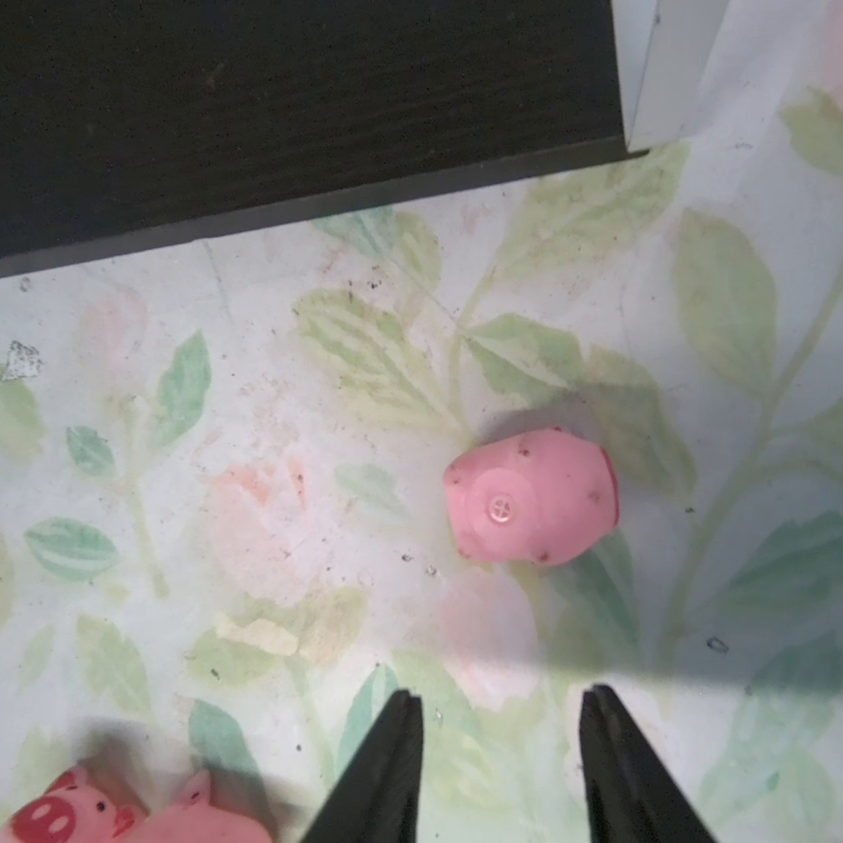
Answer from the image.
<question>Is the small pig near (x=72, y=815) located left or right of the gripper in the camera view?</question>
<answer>left</answer>
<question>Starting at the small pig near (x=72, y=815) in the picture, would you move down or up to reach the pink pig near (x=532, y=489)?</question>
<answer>up</answer>
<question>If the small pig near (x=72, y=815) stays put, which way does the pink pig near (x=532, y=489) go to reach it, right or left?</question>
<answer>left</answer>
